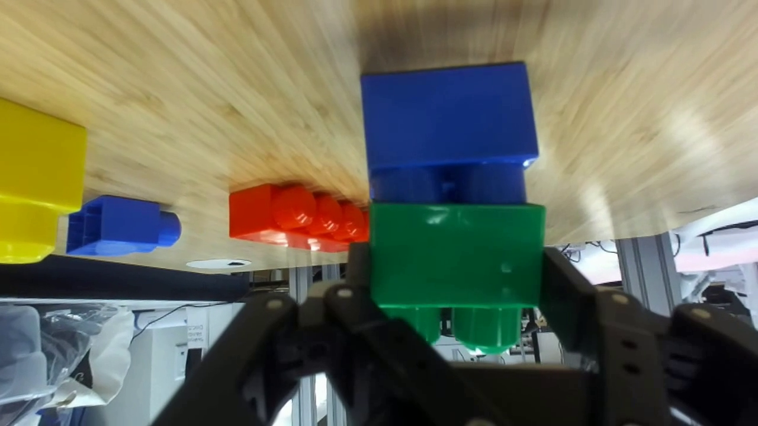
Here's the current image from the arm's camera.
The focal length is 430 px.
Moving the red block at x=282, y=216 over to the blue block at x=119, y=226 requires a horizontal shift in the frame to the left.
The side of the image the blue block at x=119, y=226 must move toward to reach the green block at x=456, y=252 is the right.
Along the camera's depth axis, the red block at x=282, y=216 relative to the green block at x=456, y=252 is farther.
Along the camera's depth axis, the blue block at x=119, y=226 relative to the green block at x=456, y=252 is farther.
